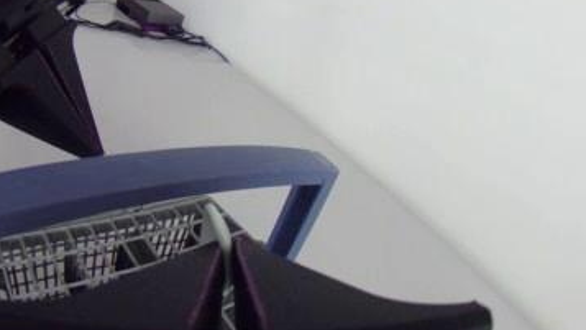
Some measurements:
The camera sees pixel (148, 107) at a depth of 22.5in.
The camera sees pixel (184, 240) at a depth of 8.8in.
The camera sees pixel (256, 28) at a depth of 33.6in.
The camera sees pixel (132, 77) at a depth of 25.2in.
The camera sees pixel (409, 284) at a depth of 18.7in.
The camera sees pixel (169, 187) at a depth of 4.2in.
